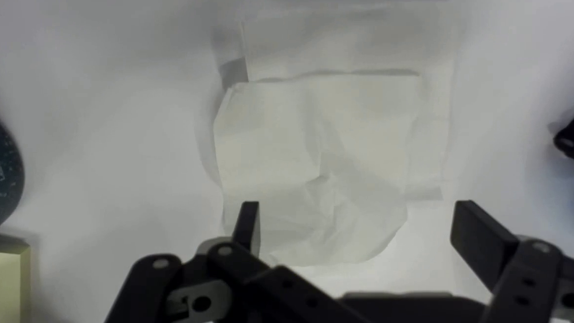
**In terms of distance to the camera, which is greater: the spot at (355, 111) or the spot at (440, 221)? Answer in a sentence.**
Of the spot at (355, 111) and the spot at (440, 221), the one farther from the camera is the spot at (440, 221).

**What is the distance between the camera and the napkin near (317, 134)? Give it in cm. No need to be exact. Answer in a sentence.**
Looking through the camera, the napkin near (317, 134) is about 22 cm away.

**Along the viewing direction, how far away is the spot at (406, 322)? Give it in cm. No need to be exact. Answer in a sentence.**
The distance between the lens and the spot at (406, 322) is 8 cm.

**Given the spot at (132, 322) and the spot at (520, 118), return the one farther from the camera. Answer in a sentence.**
Comparing the spot at (520, 118) and the spot at (132, 322), the more distant object is the spot at (520, 118).

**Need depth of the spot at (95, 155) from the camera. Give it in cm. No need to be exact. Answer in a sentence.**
Seen from the camera, the spot at (95, 155) lies at a depth of 22 cm.

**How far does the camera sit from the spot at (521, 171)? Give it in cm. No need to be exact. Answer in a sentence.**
The spot at (521, 171) has a depth from the camera of 24 cm.

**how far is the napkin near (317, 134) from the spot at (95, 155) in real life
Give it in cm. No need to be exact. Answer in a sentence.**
In the real scene, the spot at (95, 155) and the napkin near (317, 134) are separated by 14 cm, point to point.

